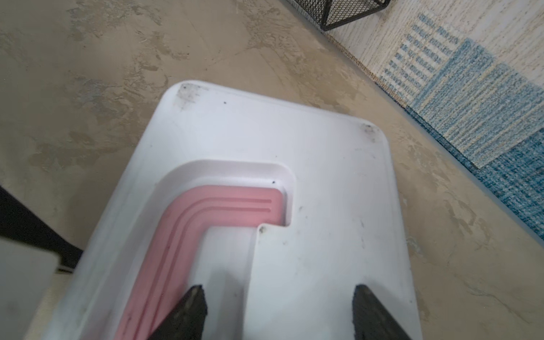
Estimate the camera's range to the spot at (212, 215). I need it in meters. 0.12 meters.
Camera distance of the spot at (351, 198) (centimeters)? 12 centimeters.
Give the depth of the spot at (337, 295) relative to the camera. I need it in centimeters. 10 centimeters.
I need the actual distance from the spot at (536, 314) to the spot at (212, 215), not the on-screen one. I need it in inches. 13 inches.
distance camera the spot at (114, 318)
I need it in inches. 4 inches.
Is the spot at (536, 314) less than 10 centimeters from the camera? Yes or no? No.
